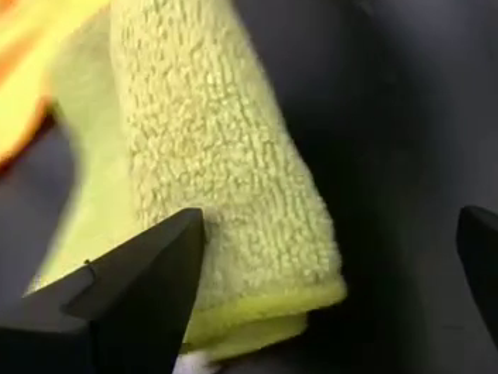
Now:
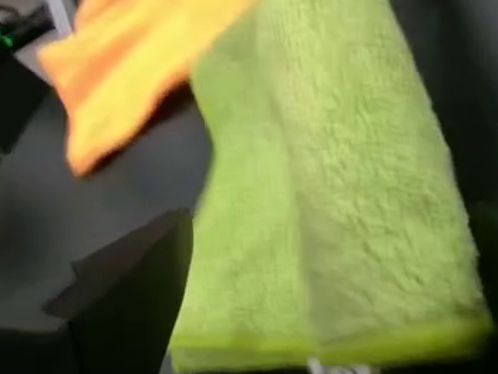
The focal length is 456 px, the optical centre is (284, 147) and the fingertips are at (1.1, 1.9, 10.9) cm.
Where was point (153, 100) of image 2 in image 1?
[40, 109]
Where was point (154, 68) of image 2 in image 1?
[42, 77]
